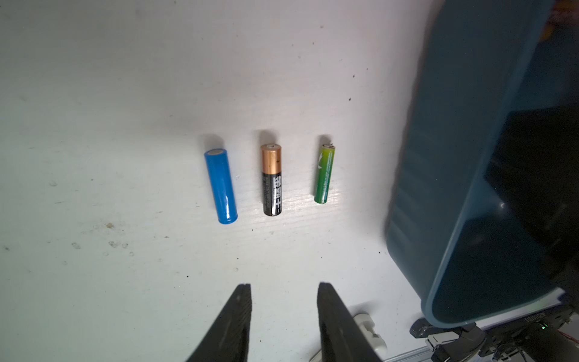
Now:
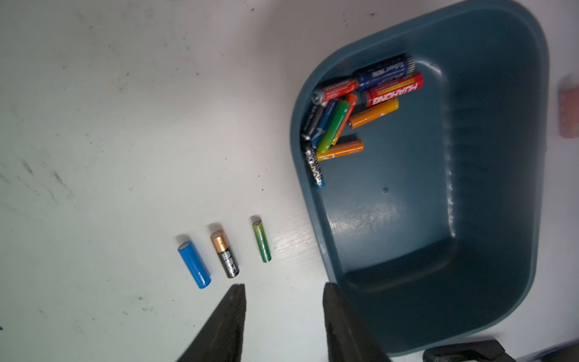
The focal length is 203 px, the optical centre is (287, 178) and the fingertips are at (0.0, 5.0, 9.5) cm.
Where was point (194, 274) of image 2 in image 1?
[219, 200]
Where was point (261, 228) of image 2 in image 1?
[332, 155]
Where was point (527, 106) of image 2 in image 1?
out of view
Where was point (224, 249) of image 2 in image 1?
[276, 171]
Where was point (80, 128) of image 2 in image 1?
out of view
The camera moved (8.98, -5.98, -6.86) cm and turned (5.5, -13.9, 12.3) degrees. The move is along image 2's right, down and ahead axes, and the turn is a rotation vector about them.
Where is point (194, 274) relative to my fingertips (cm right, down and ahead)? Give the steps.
In image 1: (219, 200)
Lens distortion: small
Without the rotation = (219, 200) rotated by (-5.5, 13.9, -12.3) degrees = (278, 227)
Disparity in x = 278 - 194 = 84 px
Pixels from centre = 278 - 287 = -9 px
Depth = (focal length * move right - pixels from centre * move ahead) / disparity = (203 * 8.98 - (-9) * (-6.86)) / 84 = (1822.94 - 61.74) / 84 = 1761.2 / 84 = 21.0 cm
Right of the camera ≈ -9.6 cm
Down from the camera ≈ 9.3 cm
From the fingertips = (right, down, depth) - fingertips = (-9.6, 9.3, 21.0) - (0.0, 5.0, 9.5) = (-9.6, 4.3, 11.5) cm
Between the fingers? no
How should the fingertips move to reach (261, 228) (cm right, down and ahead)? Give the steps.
In image 1: (332, 155)
Lens distortion: small
Without the rotation = (332, 155) rotated by (-5.5, 13.9, -12.3) degrees = (382, 158)
Disparity in x = 382 - 261 = 121 px
Pixels from centre = 382 - 287 = 95 px
Depth = (focal length * move right - pixels from centre * move ahead) / disparity = (203 * 8.98 - 95 * (-6.86)) / 121 = (1822.94 - (-651.7)) / 121 = 2474.64 / 121 = 20.5 cm
Right of the camera ≈ -2.5 cm
Down from the camera ≈ 4.7 cm
From the fingertips = (right, down, depth) - fingertips = (-2.5, 4.7, 20.5) - (0.0, 5.0, 9.5) = (-2.5, -0.3, 11.0) cm
Between the fingers? no
